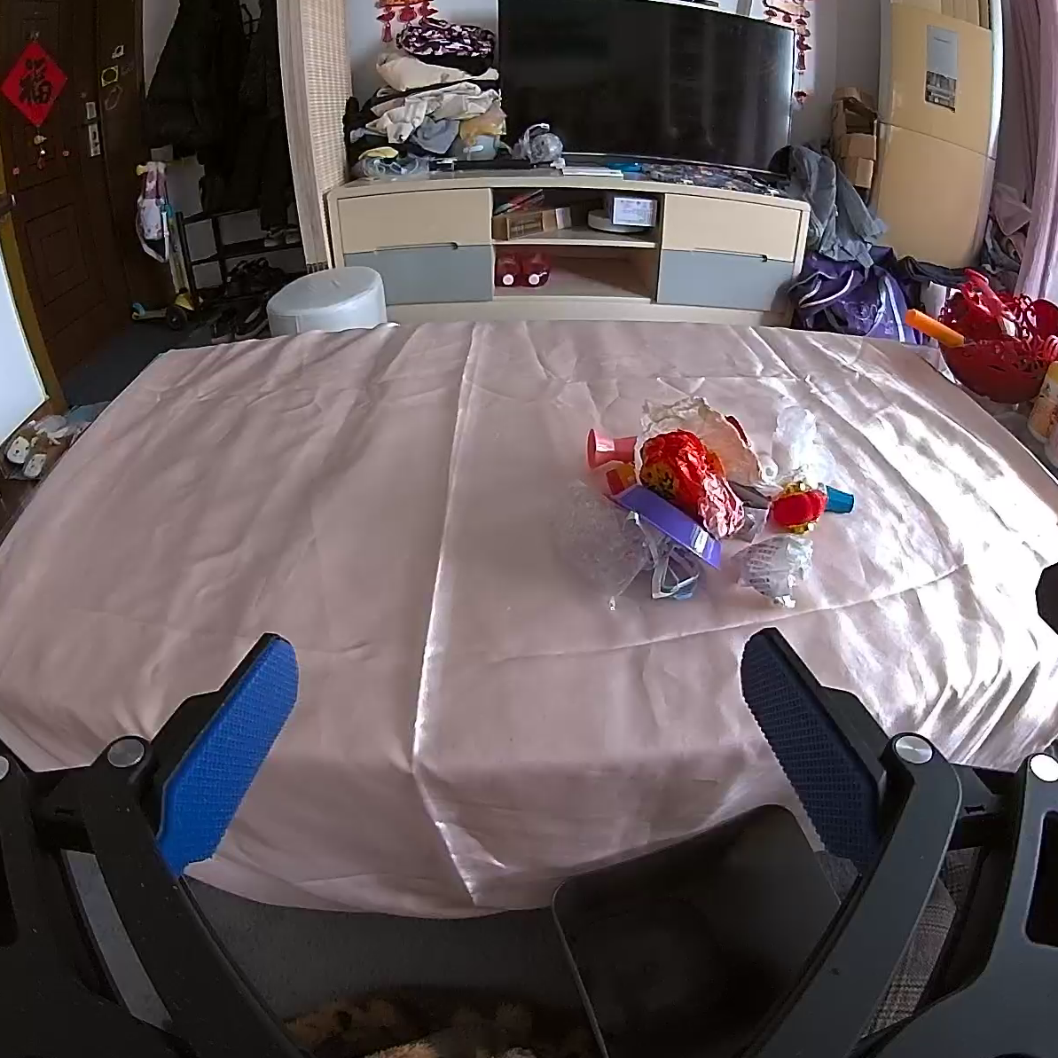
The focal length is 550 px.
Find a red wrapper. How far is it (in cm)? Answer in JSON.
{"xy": [682, 469], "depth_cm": 27.7}
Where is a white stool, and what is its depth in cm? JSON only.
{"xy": [337, 297], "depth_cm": 123.3}
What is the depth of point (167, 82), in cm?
127.2
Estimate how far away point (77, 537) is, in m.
0.332
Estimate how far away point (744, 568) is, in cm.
30.3
